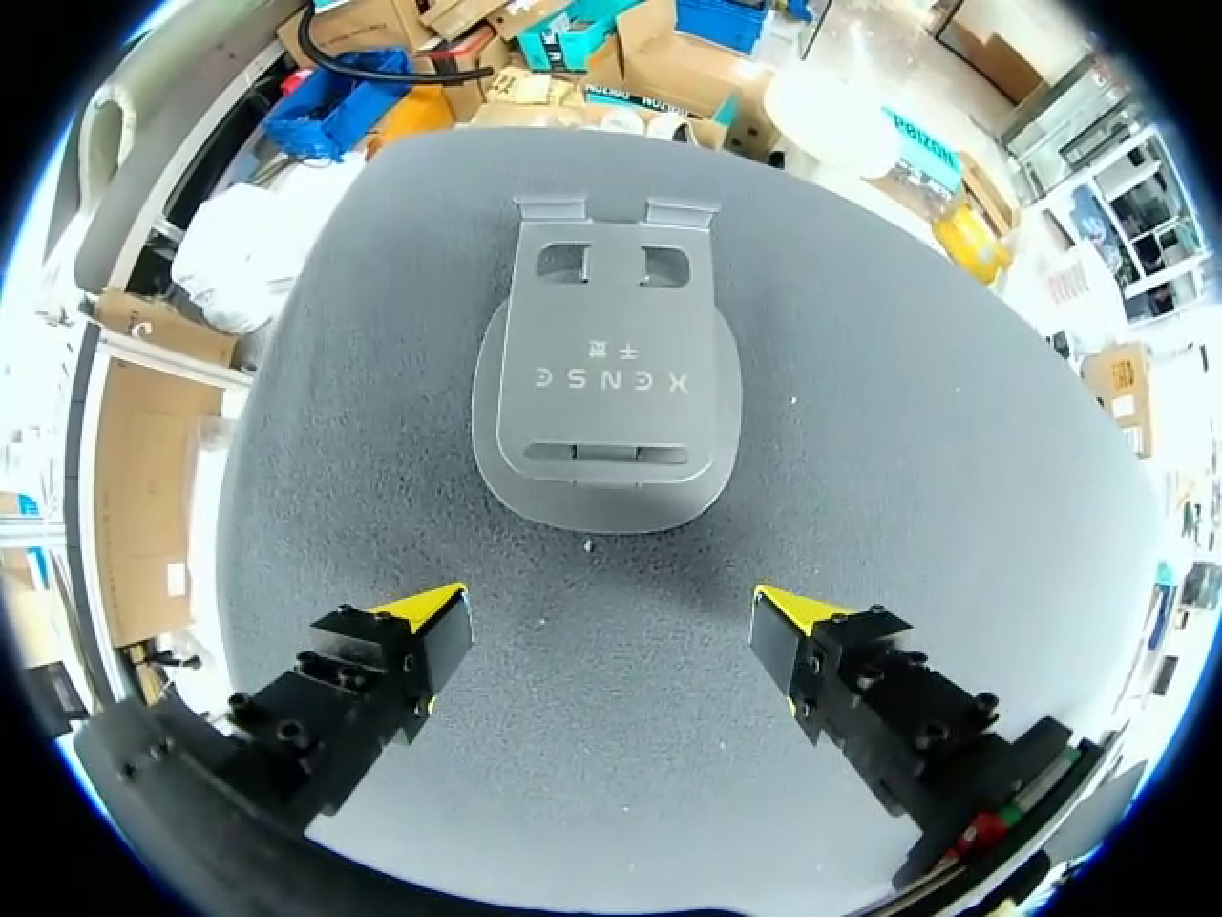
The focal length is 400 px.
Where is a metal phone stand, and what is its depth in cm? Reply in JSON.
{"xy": [608, 392], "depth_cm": 10.4}
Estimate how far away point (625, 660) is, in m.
0.12
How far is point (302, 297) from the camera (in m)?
0.12
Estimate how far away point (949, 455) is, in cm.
12.4
